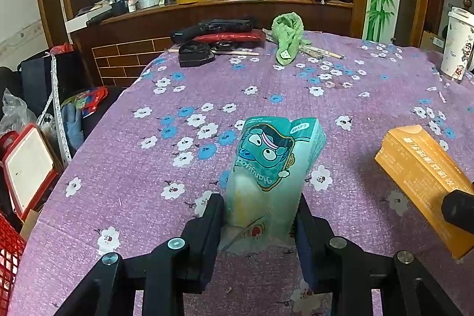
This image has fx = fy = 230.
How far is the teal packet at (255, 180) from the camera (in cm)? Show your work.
Physical size ≈ 3.7 cm
Edges: (229, 172), (301, 194)
Size in the image = √((301 − 229)² + (194 − 172)²) = 75 px
Depth = focal length × physical size ÷ size in the image = 230 × 3.7 ÷ 75 = 11.3 cm
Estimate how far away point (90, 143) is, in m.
0.23
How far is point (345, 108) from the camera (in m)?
0.28
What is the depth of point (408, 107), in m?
0.29
